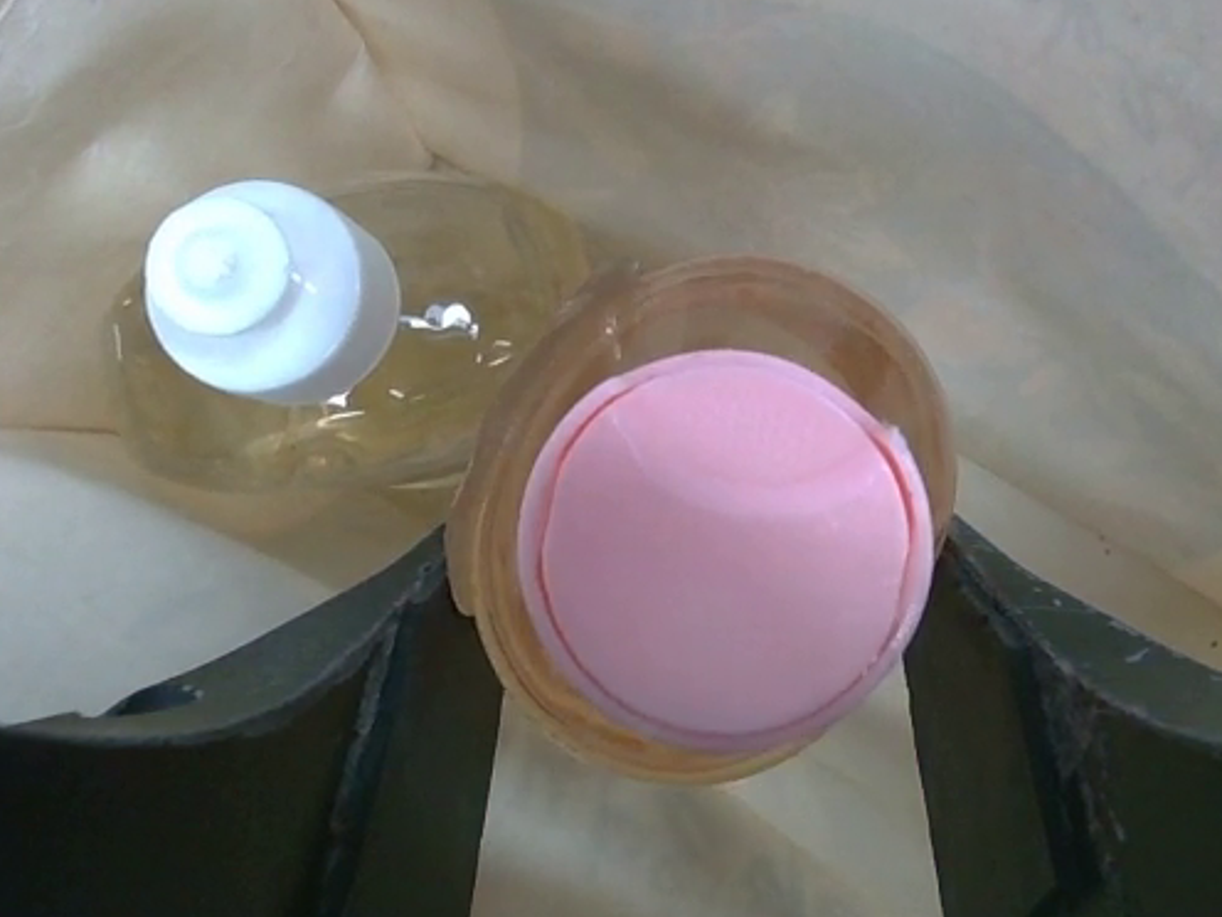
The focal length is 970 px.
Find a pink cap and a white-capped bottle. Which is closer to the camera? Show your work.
Pink cap: at (728, 523), depth ~ 9.6 cm
White-capped bottle: at (301, 338), depth ~ 12.7 cm
Depths: 9.6 < 12.7
Answer: pink cap
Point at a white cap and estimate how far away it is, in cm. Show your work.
Location: (274, 297)
Edges: (147, 260), (395, 322)
Apparent size = sqrt((395 - 147)**2 + (322 - 260)**2) = 256 px
Real size ~ 3.4 cm
Depth = focal length * real size / apparent size = 970 * 3.4 / 256 = 12.9 cm
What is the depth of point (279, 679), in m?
0.081
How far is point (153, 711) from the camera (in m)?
0.070
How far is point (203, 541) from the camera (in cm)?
15.1
